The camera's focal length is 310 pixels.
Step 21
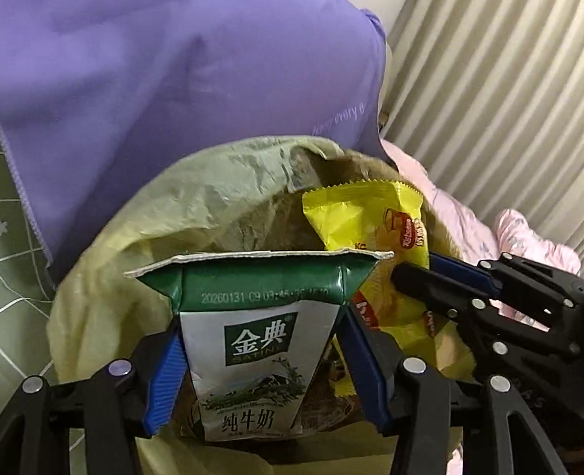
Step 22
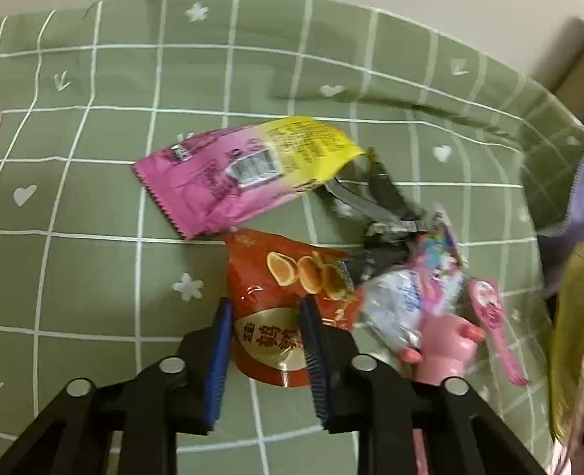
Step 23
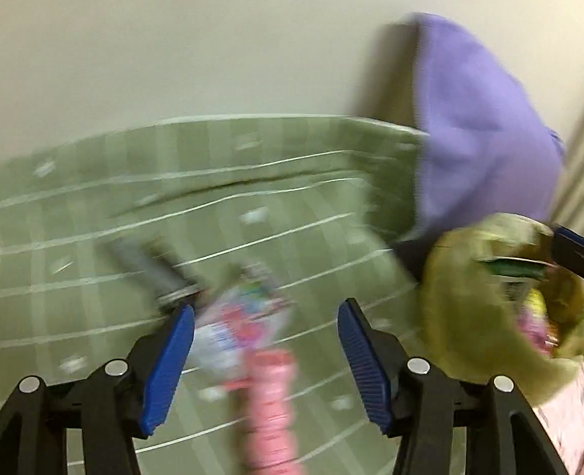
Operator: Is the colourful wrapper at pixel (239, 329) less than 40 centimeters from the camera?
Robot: yes
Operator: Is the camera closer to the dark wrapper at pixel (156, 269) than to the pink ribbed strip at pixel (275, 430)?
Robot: no
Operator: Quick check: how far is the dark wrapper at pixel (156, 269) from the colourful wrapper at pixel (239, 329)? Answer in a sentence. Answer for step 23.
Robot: The vector from the dark wrapper at pixel (156, 269) to the colourful wrapper at pixel (239, 329) has a length of 9.4 centimeters.
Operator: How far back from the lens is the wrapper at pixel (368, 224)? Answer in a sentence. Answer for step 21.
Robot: The camera sees the wrapper at pixel (368, 224) at a depth of 15.5 centimeters.
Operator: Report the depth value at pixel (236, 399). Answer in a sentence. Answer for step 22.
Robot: The distance between the camera and pixel (236, 399) comes out to 11.9 centimeters.
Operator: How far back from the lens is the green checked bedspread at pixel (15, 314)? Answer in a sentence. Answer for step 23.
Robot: The camera is separated from the green checked bedspread at pixel (15, 314) by 16.6 centimeters.
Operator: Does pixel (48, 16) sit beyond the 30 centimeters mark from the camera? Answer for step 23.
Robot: no
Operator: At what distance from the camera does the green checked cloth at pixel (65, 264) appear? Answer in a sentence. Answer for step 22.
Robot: In camera coordinates, the green checked cloth at pixel (65, 264) has a depth of 11.4 centimeters.
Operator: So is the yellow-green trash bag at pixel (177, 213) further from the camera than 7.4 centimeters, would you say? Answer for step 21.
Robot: yes
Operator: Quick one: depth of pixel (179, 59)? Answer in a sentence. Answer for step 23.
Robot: Pixel (179, 59) has a depth from the camera of 22.0 centimeters.
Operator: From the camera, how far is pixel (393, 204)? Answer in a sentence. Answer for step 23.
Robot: In camera coordinates, pixel (393, 204) has a depth of 38.7 centimeters.
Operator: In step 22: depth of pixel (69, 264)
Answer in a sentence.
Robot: The range from the camera to pixel (69, 264) is 11.4 centimeters.
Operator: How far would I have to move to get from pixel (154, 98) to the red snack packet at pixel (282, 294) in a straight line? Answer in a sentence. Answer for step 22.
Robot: The estimated distance from the red snack packet at pixel (282, 294) to pixel (154, 98) is 15.6 centimeters.
